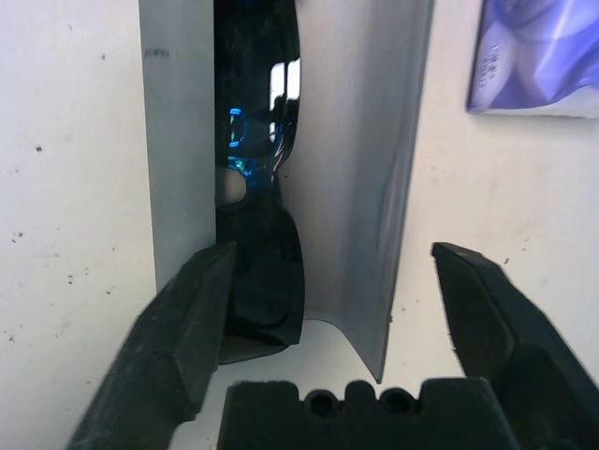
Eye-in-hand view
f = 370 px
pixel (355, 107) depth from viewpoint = 14.8 centimetres.
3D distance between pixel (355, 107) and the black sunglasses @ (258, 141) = 4.6 centimetres.
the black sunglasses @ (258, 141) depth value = 12.6 centimetres.
